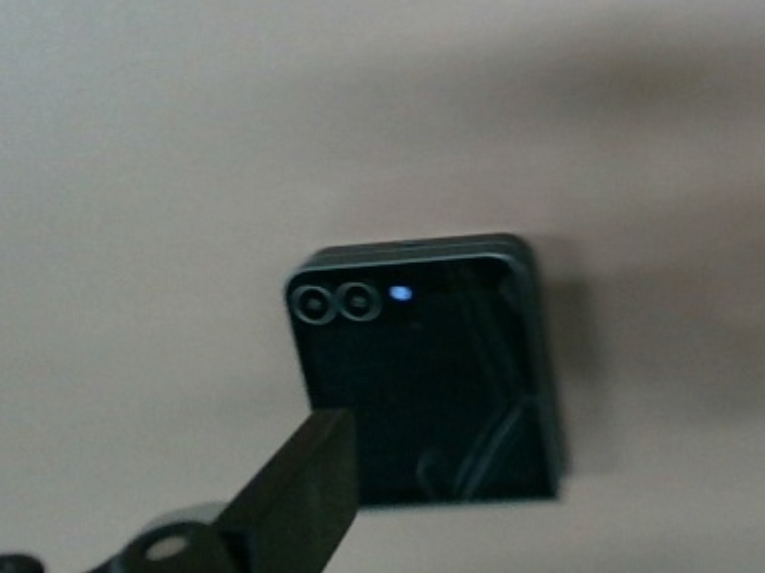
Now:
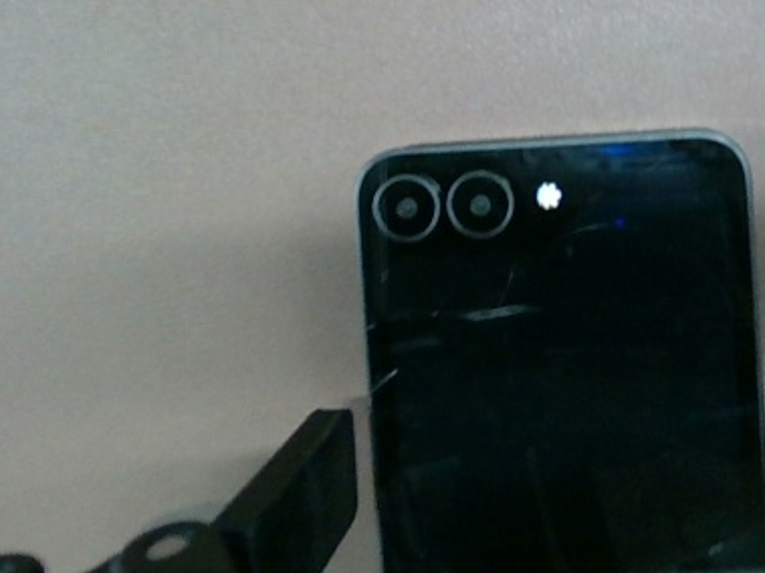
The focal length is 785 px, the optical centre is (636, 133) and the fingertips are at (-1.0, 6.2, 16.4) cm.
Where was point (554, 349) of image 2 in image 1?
[416, 381]
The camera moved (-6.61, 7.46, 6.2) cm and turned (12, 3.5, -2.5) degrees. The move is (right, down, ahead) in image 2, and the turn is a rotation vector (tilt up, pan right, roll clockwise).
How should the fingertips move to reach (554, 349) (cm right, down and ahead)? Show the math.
Match in image 1: (416, 381)
Lens distortion: small
Without the rotation = (416, 381) rotated by (-12, -3.5, 2.5) degrees = (323, 573)
Disparity in x = 323 − 554 = -231 px
Pixels from centre = 323 − 636 = -313 px
Depth = (focal length × move right − pixels from centre × move ahead) ÷ disparity = (785 × (-6.61) − (-313) × 6.2) ÷ (-231) = (-5188.85 − (-1940.6)) ÷ (-231) = -3248.25 ÷ (-231) = 14.1 cm
Right of the camera = (x − centre x) × depth ÷ focal length = (554 − 636) × 14.1 ÷ 785 = -1.5 cm
Down from the camera = (y − centre y) × depth ÷ focal length = (349 − 133) × 14.1 ÷ 785 = 3.9 cm
From the fingertips = (right, down, depth) − fingertips = (-1.5, 3.9, 14.1) − (-1.0, 6.2, 16.4) = (-0.5, -2.3, -2.3) cm
Between the fingers? no
